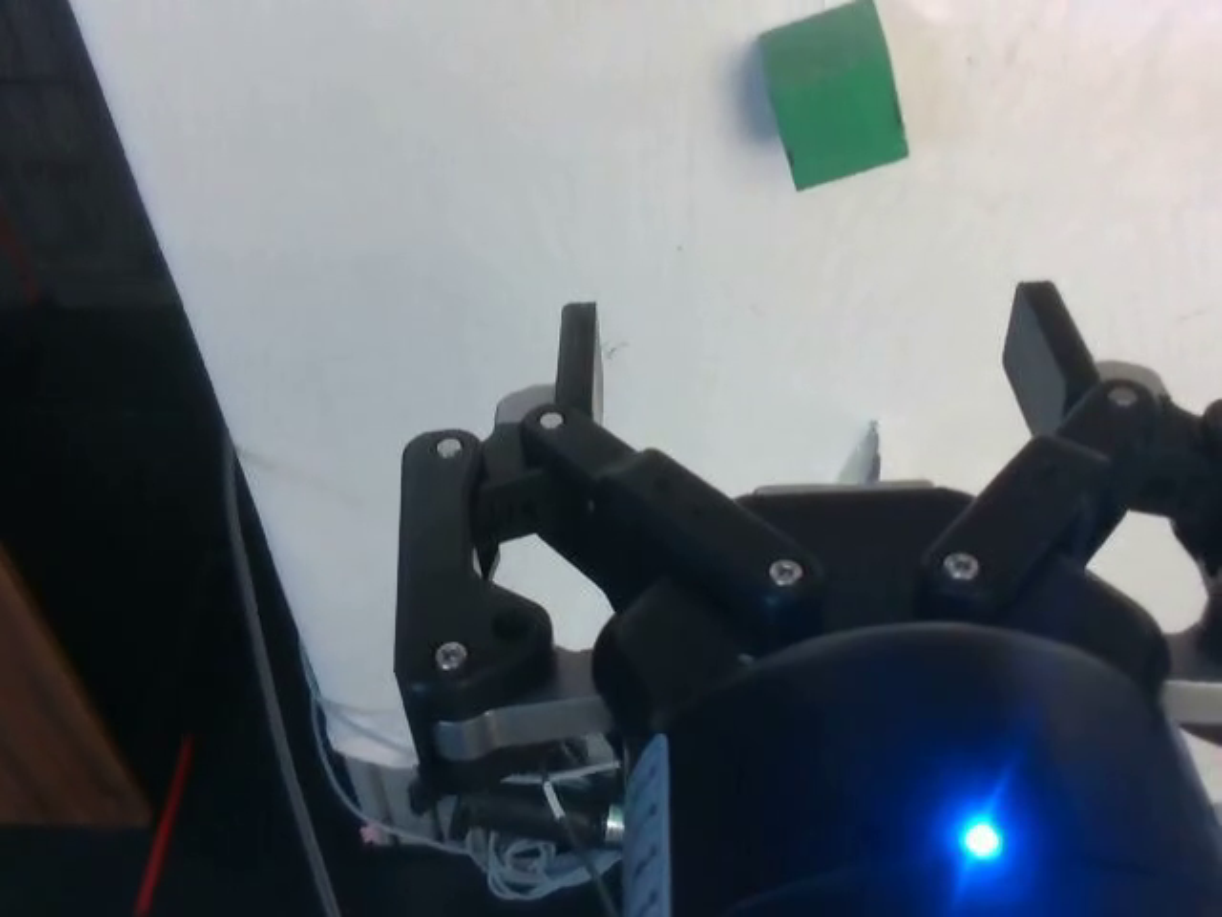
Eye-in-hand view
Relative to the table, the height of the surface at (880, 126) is 5 cm.
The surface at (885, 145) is 5 cm above the table.
